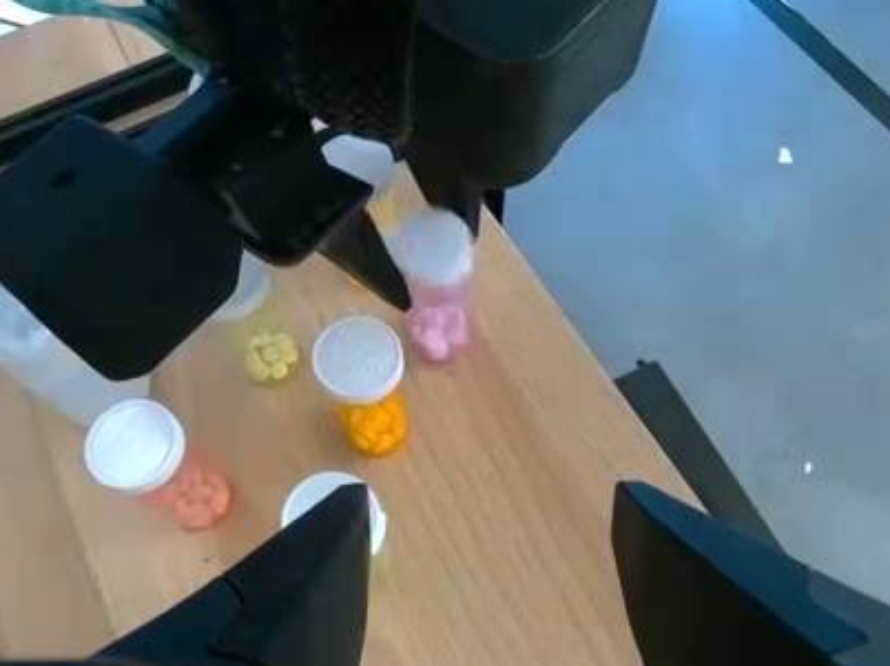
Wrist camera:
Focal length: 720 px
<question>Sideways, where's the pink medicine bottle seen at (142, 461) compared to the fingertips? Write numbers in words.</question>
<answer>nine centimetres to the left</answer>
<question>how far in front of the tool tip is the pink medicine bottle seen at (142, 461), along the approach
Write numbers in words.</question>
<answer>eight centimetres</answer>
